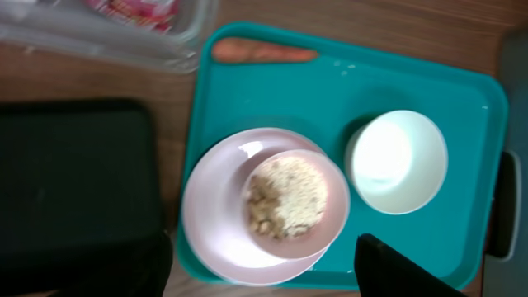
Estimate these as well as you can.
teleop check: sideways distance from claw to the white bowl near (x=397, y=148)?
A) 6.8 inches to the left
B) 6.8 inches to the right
B) 6.8 inches to the right

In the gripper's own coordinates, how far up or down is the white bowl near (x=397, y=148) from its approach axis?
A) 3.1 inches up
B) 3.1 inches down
B) 3.1 inches down

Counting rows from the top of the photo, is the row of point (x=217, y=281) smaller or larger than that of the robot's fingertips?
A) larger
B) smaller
A) larger

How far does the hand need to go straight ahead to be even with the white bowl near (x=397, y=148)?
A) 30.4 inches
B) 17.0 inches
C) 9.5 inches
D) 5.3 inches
C) 9.5 inches

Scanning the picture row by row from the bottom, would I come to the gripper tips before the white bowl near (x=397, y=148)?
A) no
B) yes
B) yes

